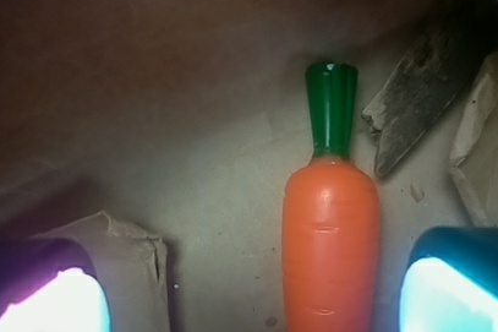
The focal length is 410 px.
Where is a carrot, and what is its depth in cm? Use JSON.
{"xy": [330, 201], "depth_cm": 11.7}
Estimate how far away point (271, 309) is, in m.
0.129
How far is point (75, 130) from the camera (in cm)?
14.0
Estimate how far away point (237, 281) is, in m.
0.133
